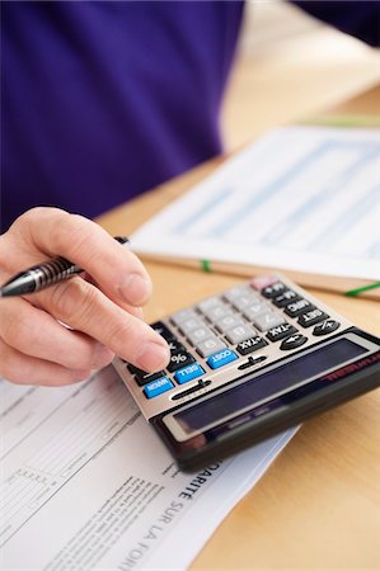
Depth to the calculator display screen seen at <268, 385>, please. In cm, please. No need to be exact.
53 cm
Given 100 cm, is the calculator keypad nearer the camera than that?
Yes
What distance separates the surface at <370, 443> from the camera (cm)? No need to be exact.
52 cm
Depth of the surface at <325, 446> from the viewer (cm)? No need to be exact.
52 cm
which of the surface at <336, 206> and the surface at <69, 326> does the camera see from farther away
The surface at <336, 206>
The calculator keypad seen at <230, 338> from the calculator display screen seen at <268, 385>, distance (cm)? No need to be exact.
6 cm
